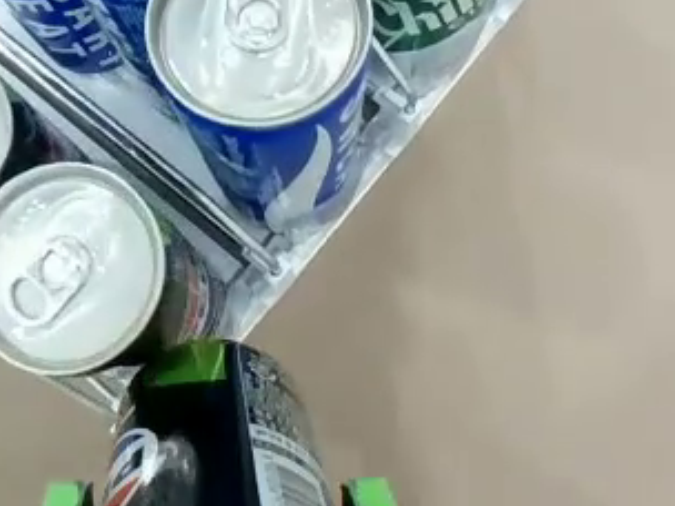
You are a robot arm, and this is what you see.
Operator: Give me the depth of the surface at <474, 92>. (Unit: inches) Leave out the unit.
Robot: 12.7
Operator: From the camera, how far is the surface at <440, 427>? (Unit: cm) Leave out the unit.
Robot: 30.3
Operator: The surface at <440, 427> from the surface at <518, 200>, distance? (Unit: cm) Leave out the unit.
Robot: 9.4
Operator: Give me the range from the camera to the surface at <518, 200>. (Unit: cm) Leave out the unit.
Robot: 31.7
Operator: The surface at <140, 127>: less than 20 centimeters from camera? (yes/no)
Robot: No
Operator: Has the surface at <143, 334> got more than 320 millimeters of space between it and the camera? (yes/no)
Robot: No
